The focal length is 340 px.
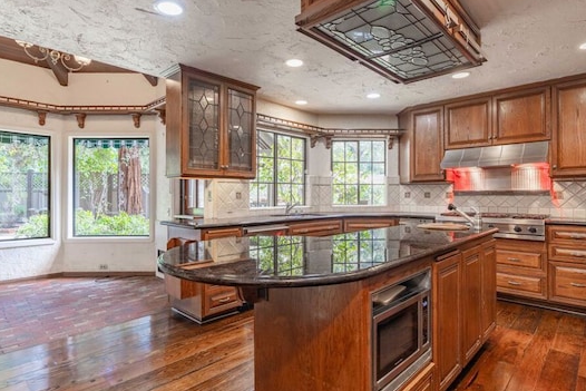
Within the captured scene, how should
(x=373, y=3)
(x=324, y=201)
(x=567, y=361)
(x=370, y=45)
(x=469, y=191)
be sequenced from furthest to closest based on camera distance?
(x=324, y=201), (x=469, y=191), (x=567, y=361), (x=370, y=45), (x=373, y=3)

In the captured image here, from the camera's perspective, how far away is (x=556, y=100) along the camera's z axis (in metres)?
3.65

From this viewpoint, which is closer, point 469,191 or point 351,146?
point 469,191

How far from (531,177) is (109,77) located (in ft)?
19.3

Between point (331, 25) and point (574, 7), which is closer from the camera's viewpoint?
point (331, 25)

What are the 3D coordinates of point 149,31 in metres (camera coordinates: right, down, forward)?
(-1.09, -1.24, 2.58)

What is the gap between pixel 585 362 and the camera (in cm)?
241

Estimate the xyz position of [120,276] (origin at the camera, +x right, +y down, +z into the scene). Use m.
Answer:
(-2.51, 1.18, 5.01)

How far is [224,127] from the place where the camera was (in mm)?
3629

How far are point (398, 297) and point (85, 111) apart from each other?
5.16 m

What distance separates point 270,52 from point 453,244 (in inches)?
85.2

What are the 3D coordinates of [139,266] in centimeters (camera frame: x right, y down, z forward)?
(-227, 105, 508)

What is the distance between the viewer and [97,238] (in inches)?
200

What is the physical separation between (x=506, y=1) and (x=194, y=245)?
7.97 feet

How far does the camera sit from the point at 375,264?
1380 millimetres

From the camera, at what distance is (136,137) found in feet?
16.9

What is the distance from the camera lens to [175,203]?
4.58m

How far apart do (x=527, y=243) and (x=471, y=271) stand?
1878mm

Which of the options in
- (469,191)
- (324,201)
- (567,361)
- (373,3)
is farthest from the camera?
(324,201)

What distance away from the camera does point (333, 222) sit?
457cm

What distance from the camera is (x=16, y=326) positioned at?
311cm

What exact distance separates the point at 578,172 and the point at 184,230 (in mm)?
4021

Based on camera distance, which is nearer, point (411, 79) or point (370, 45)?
point (370, 45)
